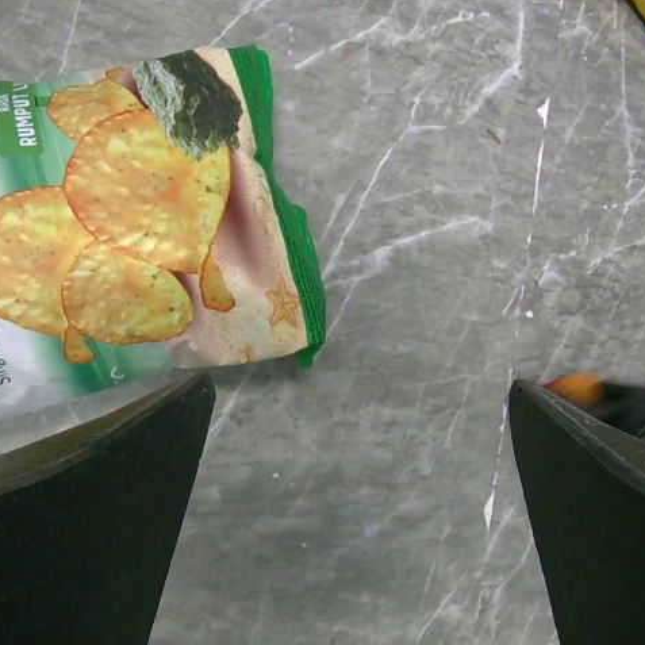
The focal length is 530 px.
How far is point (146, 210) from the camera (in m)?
0.207
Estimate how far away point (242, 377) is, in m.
0.302
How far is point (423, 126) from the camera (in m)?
0.367
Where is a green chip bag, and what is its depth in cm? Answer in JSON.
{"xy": [125, 226], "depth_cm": 20.3}
